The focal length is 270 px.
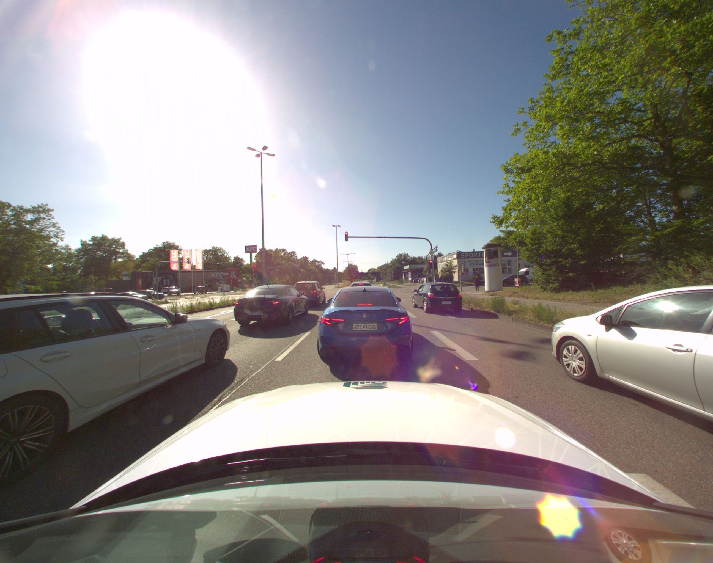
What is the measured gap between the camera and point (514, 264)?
54.9m

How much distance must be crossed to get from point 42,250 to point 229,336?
2938 cm

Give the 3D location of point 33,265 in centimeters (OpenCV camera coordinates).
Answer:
(-2640, -113, 2151)

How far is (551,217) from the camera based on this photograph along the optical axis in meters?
14.3

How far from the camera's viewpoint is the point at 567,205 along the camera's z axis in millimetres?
13817

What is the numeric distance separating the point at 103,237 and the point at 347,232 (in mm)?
90606

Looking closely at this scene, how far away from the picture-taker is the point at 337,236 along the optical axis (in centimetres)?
6172

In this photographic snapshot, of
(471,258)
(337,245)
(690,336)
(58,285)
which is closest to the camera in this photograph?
(690,336)

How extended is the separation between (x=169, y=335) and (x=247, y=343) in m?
3.13

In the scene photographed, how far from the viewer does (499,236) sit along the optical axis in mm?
79850

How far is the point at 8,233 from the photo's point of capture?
19812mm

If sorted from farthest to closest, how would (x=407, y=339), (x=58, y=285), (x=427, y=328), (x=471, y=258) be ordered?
(x=58, y=285)
(x=471, y=258)
(x=427, y=328)
(x=407, y=339)

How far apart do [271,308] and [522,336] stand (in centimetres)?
746

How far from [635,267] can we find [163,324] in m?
16.3

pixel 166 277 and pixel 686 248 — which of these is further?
pixel 166 277

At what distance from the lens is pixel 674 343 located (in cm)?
274

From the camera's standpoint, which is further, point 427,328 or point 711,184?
point 711,184

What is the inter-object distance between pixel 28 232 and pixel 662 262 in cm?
3752

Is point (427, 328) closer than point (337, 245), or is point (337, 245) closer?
point (427, 328)

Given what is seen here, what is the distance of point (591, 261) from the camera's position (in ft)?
43.2

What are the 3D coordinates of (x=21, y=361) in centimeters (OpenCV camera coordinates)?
(-278, 66, 218)

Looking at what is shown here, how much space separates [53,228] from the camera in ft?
72.1

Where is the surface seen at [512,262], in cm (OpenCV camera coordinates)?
(3102, -362, 5491)
